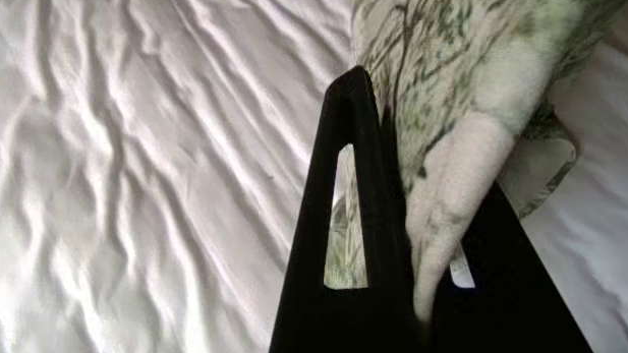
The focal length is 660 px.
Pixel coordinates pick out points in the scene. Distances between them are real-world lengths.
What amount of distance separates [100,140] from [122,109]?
39mm

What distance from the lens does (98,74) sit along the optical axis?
68.1cm

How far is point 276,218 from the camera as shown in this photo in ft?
2.14

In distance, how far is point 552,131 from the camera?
0.68 metres

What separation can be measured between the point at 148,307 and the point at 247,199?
0.14 meters

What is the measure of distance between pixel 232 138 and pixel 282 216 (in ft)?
0.32

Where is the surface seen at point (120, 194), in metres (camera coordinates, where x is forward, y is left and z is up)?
(0.650, 0.189, -0.017)

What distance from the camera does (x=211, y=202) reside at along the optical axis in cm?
65.3

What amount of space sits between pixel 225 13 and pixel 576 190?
418 millimetres

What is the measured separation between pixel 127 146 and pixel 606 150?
0.50 m

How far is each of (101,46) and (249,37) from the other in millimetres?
157

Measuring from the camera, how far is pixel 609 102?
2.283 feet

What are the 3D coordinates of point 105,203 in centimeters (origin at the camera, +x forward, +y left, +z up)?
(64.6, 20.3, -2.6)

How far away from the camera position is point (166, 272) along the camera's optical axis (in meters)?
0.63

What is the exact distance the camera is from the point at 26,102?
66.9 cm

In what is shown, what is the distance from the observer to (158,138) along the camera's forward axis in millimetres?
669

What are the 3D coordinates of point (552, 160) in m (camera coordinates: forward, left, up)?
(0.671, -0.246, 0.017)

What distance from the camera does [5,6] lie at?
69.5 cm
